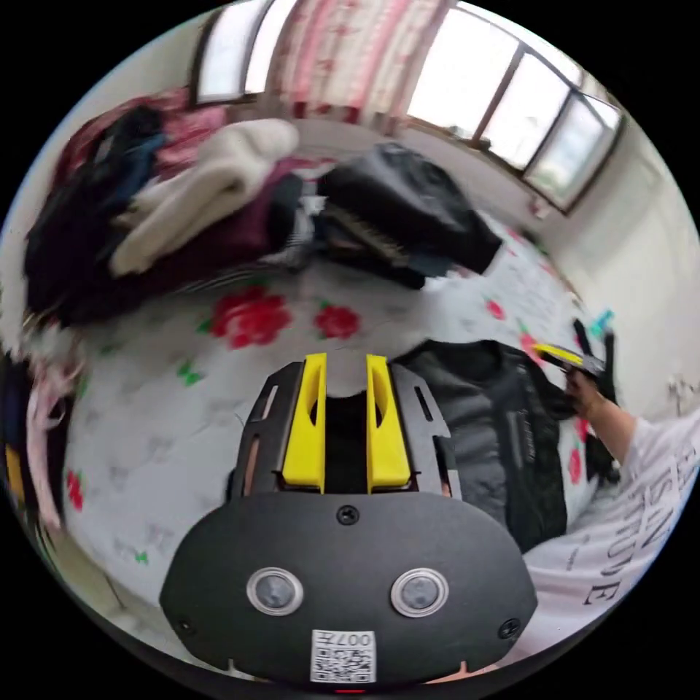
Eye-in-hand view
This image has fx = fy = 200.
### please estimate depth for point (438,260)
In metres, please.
roughly 0.273 metres

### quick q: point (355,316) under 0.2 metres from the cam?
no

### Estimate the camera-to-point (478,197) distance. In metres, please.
roughly 1.013 metres

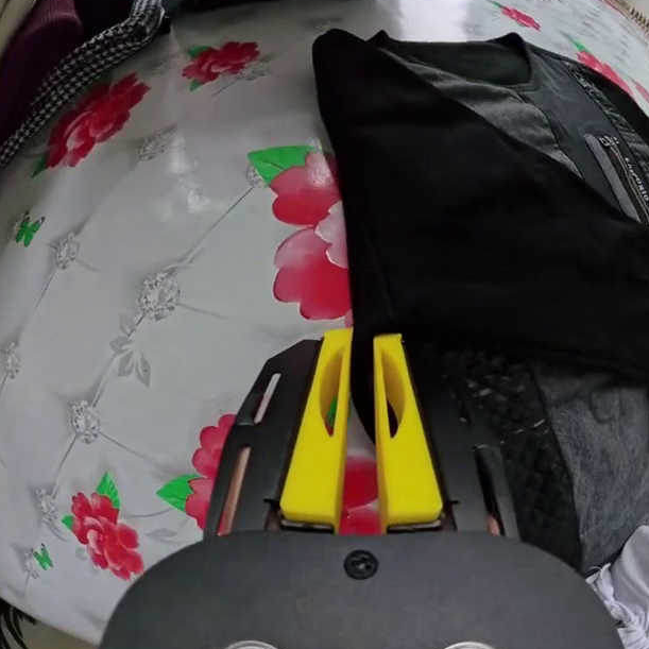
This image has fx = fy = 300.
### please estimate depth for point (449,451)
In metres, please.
roughly 0.068 metres

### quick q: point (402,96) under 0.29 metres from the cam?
yes

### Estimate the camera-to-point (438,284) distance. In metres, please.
roughly 0.142 metres

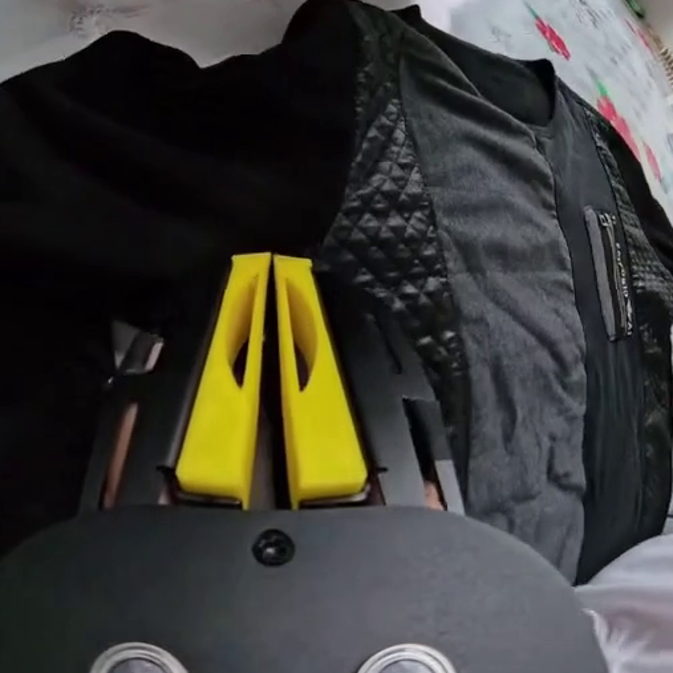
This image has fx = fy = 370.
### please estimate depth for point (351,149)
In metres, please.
roughly 0.156 metres

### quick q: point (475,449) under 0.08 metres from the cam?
no

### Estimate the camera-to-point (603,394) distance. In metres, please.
roughly 0.252 metres

